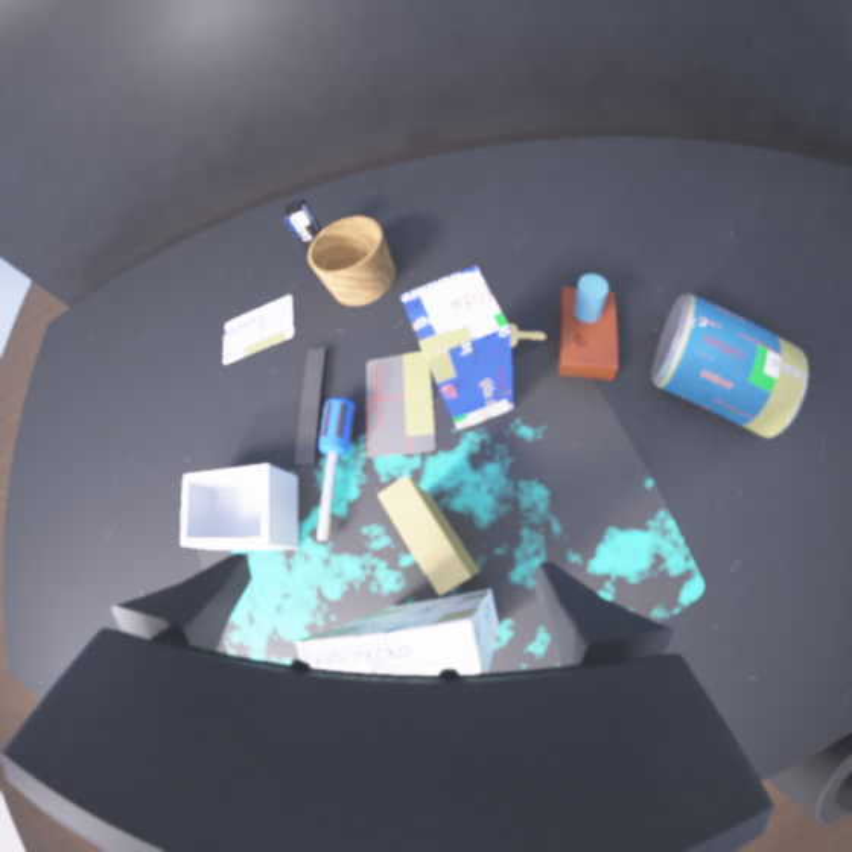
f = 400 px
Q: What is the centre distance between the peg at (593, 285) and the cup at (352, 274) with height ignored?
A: Around 21.3 centimetres
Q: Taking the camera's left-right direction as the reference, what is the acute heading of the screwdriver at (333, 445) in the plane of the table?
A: Around 85°
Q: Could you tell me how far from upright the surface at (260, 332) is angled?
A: Around 90°
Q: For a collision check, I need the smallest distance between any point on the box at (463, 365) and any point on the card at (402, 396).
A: Around 0.7 centimetres
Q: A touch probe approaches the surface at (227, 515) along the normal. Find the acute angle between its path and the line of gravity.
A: Around 0°
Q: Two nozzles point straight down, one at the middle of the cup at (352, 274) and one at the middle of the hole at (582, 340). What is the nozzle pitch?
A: Around 21.6 centimetres
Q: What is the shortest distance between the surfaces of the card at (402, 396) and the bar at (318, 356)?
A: Around 3.9 centimetres
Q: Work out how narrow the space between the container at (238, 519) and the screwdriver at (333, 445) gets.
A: Around 2.4 centimetres
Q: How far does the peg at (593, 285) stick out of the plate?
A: Around 3.3 centimetres
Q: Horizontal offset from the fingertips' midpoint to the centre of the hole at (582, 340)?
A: Around 19.1 centimetres
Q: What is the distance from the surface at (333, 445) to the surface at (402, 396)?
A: Around 6.8 centimetres
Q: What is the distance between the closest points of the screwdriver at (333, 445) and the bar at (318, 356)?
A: Around 0.9 centimetres
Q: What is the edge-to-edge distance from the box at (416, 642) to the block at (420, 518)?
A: Around 0.6 centimetres
